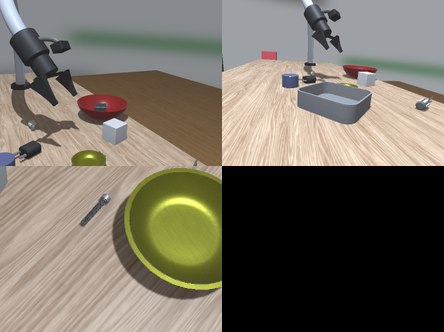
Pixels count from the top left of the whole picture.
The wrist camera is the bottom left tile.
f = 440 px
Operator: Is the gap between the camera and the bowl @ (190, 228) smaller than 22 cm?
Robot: No
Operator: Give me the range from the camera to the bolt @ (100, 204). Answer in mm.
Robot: 280 mm
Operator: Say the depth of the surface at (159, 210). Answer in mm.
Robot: 286 mm
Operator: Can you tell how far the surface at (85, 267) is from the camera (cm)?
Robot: 26.7 cm
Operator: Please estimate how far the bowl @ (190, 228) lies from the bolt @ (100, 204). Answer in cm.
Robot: 5.9 cm
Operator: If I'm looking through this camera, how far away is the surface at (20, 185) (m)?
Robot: 0.282 m
